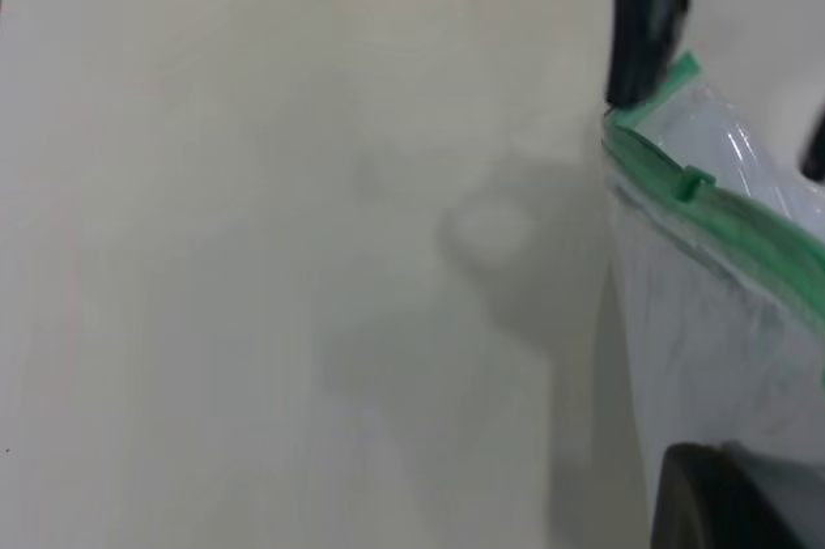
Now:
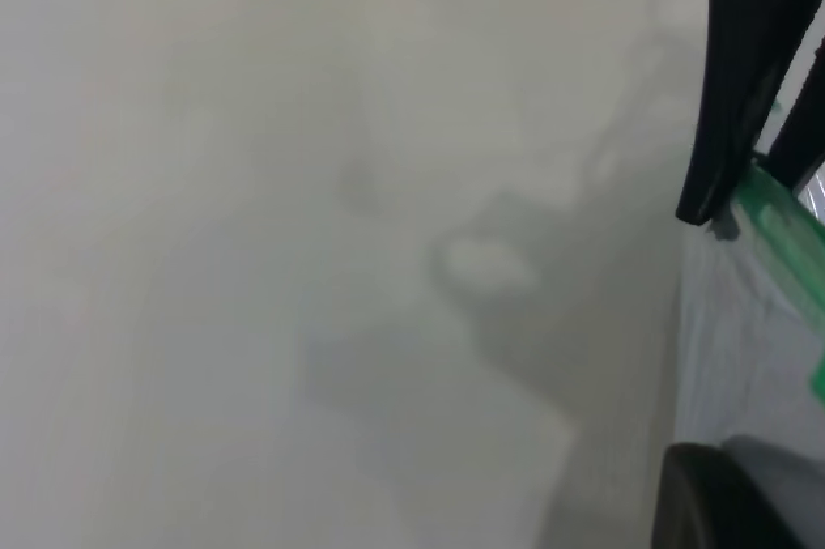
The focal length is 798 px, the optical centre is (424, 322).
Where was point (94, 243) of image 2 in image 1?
[86, 282]
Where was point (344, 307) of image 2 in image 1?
[338, 332]
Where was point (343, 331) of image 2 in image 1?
[338, 356]
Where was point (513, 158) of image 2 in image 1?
[498, 170]
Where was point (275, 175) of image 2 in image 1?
[262, 202]
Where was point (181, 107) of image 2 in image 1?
[164, 139]
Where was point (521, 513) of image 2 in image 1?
[526, 530]
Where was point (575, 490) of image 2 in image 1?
[580, 505]
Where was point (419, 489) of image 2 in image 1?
[423, 512]
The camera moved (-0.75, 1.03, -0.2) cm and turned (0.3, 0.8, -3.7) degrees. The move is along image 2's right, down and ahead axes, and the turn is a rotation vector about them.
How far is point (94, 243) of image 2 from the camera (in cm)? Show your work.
In image 1: (86, 282)
Lens distortion: small
Corrected for the turn = (86, 282) rotated by (-0.3, -0.8, 3.7) degrees = (76, 264)
Parallax in y = 264 - 243 = 21 px
Pixels from centre = 264 - 322 = -58 px
Depth = (focal length * move down - pixels from centre * move ahead) / parallax = (798 * 1.03 - (-58) * (-0.2)) / 21 = (821.94 - 11.6) / 21 = 810.34 / 21 = 38.6 cm
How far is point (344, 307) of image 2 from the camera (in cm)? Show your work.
In image 1: (338, 332)
Lens distortion: small
Corrected for the turn = (338, 332) rotated by (-0.3, -0.8, 3.7) degrees = (326, 330)
Parallax in y = 330 - 307 = 23 px
Pixels from centre = 330 - 322 = 8 px
Depth = (focal length * move down - pixels from centre * move ahead) / parallax = (798 * 1.03 - 8 * (-0.2)) / 23 = (821.94 - (-1.6)) / 23 = 823.54 / 23 = 35.8 cm
